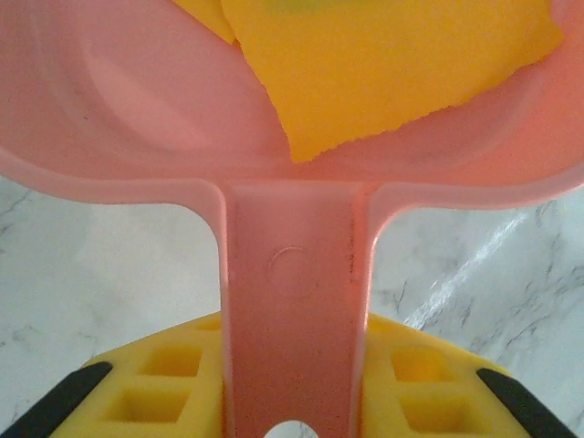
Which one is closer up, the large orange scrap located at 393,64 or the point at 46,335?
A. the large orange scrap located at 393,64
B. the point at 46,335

A

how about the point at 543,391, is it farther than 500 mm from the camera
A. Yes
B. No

B

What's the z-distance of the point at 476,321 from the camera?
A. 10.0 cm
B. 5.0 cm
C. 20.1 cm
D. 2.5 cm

C

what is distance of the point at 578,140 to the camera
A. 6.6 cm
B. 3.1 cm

A

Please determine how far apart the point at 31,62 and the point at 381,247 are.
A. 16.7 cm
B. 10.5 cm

A

